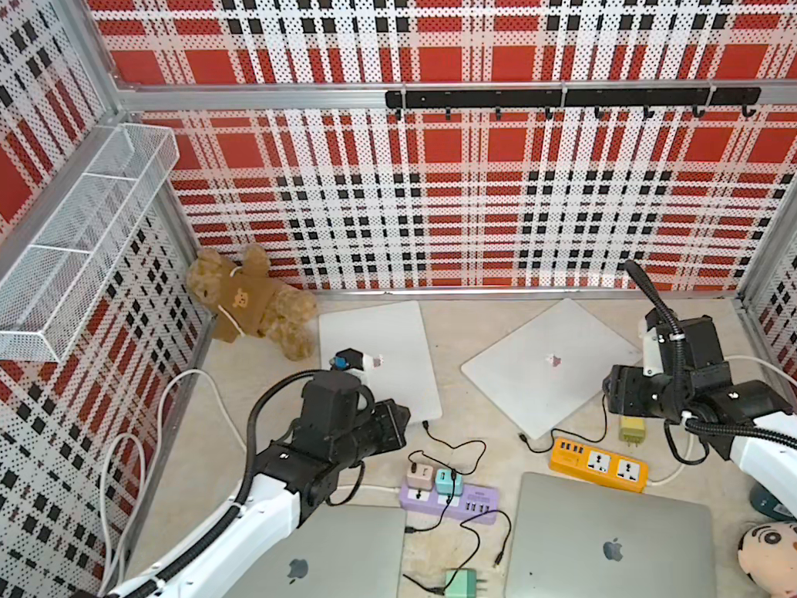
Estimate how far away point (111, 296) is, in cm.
93.2
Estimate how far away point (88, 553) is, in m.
0.86
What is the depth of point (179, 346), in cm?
115.1
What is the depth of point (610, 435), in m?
1.00
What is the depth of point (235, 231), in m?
1.15
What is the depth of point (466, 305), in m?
1.21
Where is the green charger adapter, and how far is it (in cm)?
(465, 584), 82.8 cm
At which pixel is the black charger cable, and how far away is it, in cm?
(469, 521), 87.9 cm
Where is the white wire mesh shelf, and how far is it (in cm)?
(50, 283), 72.5 cm
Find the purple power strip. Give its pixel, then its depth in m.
(473, 502), 0.902 m
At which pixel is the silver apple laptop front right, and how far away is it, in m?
(617, 556), 0.862 m
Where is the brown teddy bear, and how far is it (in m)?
(243, 298), 1.117 m
